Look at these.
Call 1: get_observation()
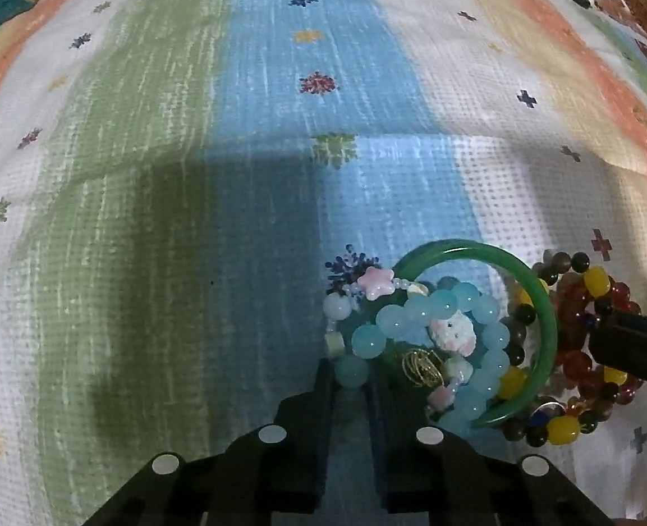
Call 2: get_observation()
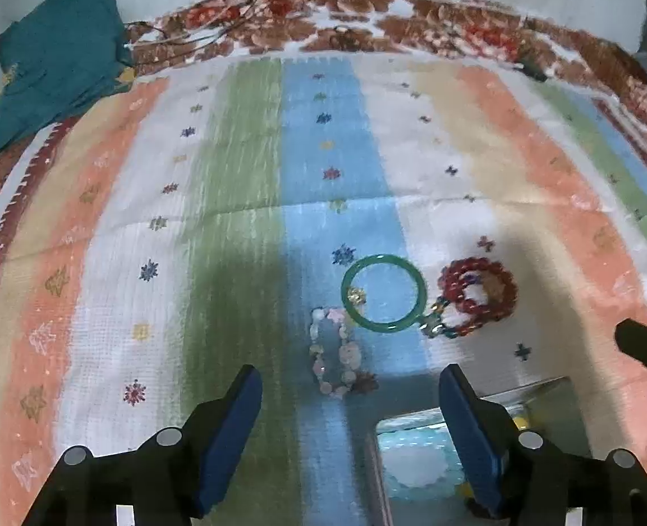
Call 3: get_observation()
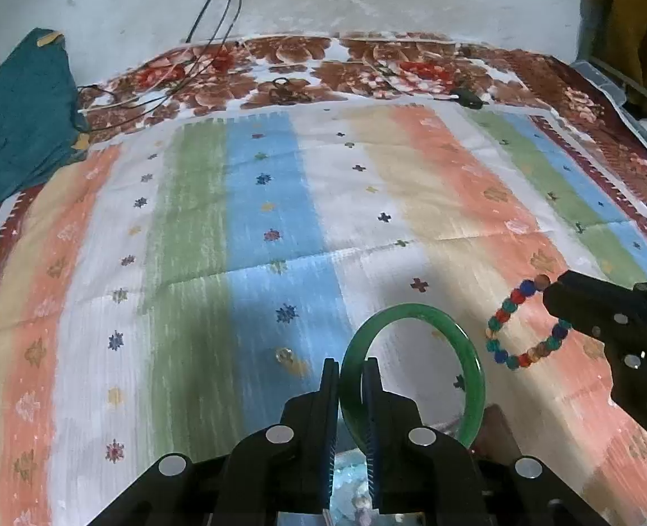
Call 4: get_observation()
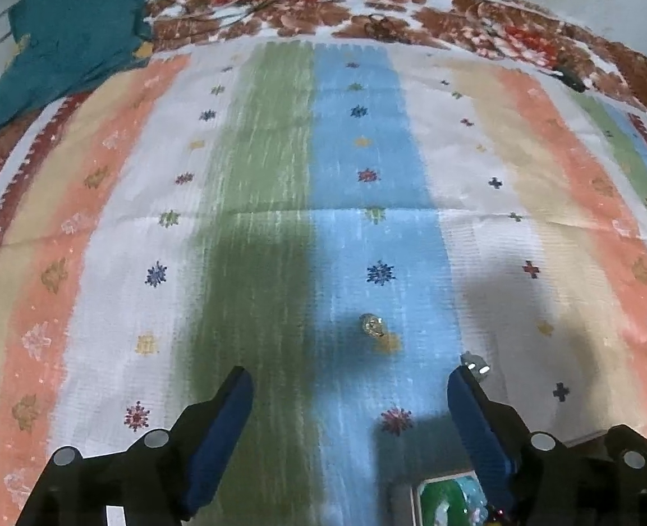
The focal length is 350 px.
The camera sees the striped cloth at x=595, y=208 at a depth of 0.330 m.
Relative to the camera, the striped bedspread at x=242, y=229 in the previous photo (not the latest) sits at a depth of 0.423 m.
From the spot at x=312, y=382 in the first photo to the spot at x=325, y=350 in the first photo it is 0.013 m.
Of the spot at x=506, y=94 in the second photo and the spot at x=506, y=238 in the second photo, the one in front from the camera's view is the spot at x=506, y=238 in the second photo.
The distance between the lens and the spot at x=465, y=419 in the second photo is 0.083 m.
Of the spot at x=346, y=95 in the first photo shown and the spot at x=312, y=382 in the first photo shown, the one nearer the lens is the spot at x=312, y=382 in the first photo shown.
